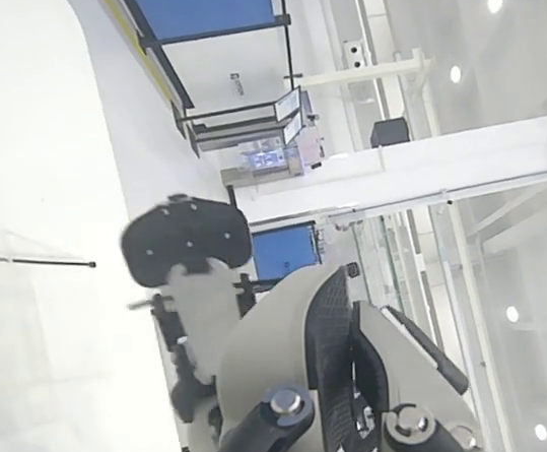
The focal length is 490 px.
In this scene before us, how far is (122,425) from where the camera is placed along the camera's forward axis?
1.462ft

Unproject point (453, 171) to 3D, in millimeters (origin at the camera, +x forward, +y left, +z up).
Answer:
(3294, -1317, 400)

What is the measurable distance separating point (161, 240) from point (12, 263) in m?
0.21

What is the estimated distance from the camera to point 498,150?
3.20 m

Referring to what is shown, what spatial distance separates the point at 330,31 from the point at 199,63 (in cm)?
195.1

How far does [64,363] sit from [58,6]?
0.40m

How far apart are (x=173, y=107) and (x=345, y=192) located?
4.501ft

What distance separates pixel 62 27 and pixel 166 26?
2.62m

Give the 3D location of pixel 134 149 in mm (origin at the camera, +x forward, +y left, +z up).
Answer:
(2517, 671, 356)

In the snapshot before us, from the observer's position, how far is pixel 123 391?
18.37 inches

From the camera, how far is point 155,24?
297.8 centimetres

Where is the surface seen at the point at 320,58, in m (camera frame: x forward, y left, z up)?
(4.767, -0.487, 1.598)

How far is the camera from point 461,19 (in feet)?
14.59

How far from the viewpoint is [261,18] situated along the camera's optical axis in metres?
3.06

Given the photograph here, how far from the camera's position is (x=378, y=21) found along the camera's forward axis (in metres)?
5.26

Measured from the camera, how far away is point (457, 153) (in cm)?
330.0

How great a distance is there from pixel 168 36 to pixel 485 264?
139.34 inches

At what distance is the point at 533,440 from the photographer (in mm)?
3979
